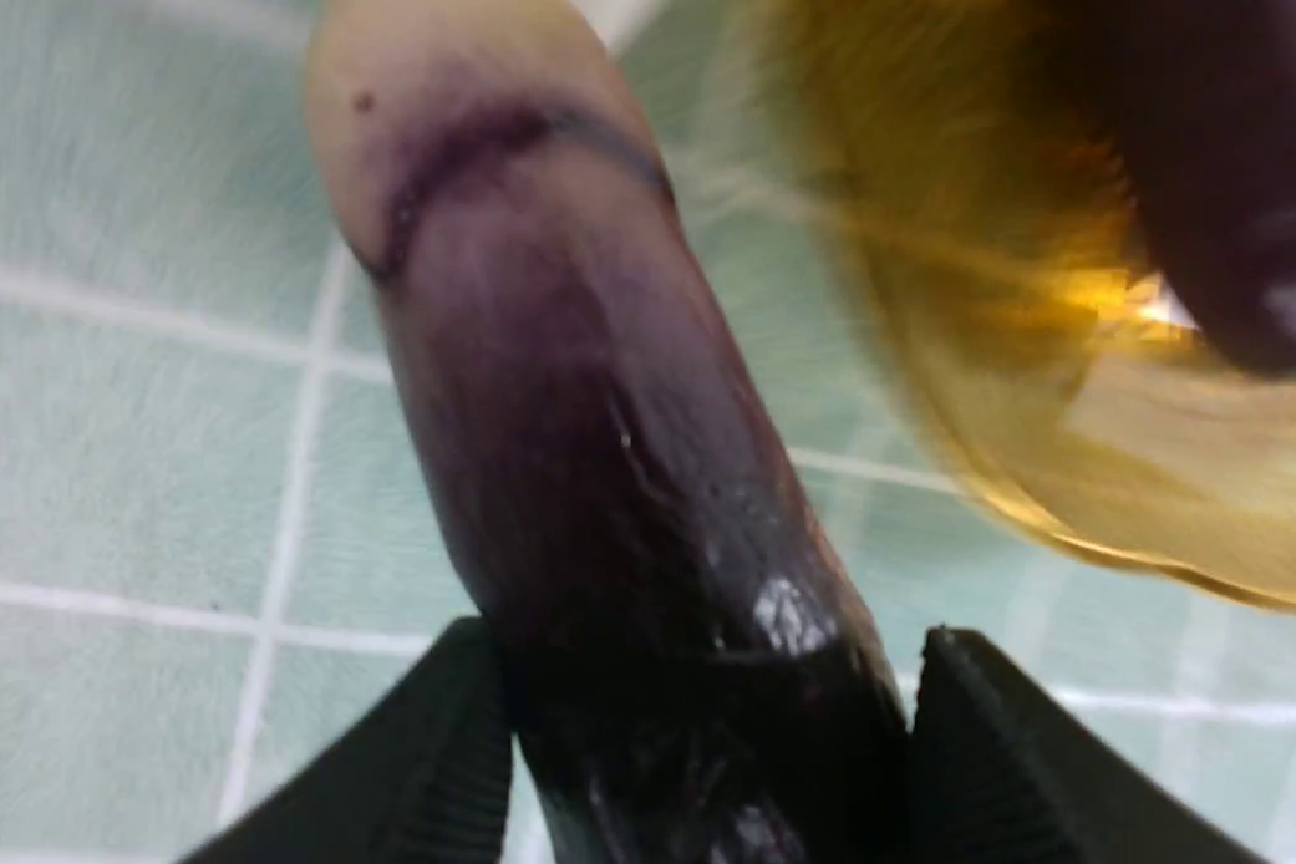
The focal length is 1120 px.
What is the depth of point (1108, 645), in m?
0.230
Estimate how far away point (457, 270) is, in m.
0.097
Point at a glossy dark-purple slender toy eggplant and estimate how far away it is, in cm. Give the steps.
Location: (711, 725)
Opposite edges: (427, 482), (745, 370)
Apparent size = √((745 − 427)² + (482 − 370)²) = 337 px
Physical size ≈ 3.1 cm
Depth = focal length × physical size ÷ apparent size = 1120 × 3.1 ÷ 337 = 10.3 cm
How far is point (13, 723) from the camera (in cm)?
15.4
